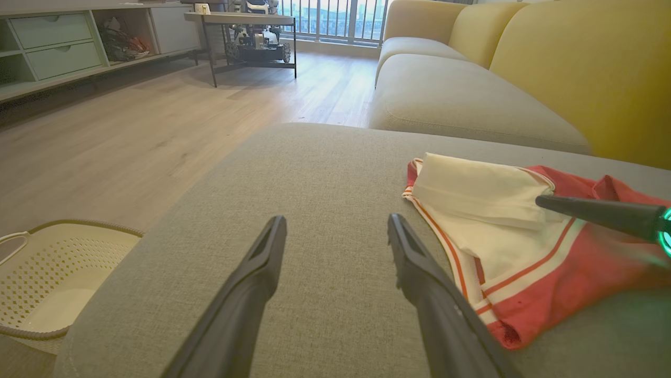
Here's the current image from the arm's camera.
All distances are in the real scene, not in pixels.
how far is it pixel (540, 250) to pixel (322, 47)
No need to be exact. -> Somewhere around 156 inches.
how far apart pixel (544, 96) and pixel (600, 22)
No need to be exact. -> It comes to 10 inches.
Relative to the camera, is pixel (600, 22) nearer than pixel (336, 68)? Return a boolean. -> True
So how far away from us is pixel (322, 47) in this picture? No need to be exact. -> Roughly 143 inches.
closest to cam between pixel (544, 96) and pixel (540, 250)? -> Pixel (540, 250), I think.
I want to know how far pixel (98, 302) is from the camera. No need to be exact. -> I'd estimate 8 inches.
